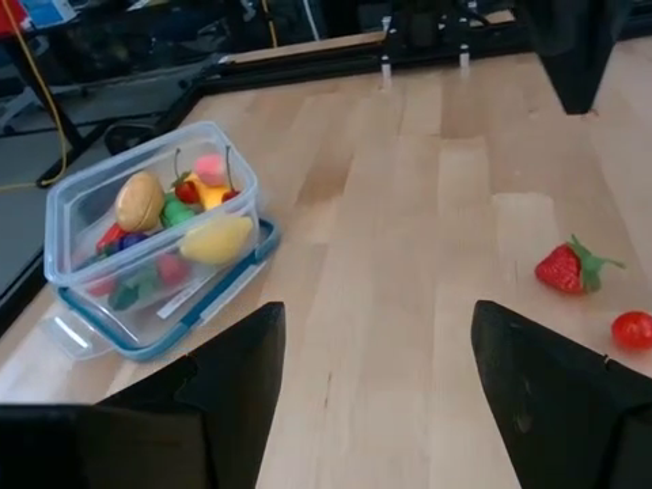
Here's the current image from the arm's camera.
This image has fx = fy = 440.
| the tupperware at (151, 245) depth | 31 centimeters |
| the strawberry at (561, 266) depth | 29 centimeters |
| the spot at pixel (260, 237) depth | 40 centimeters |
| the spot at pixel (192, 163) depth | 44 centimeters |
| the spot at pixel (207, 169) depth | 40 centimeters |
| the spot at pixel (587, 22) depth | 22 centimeters |
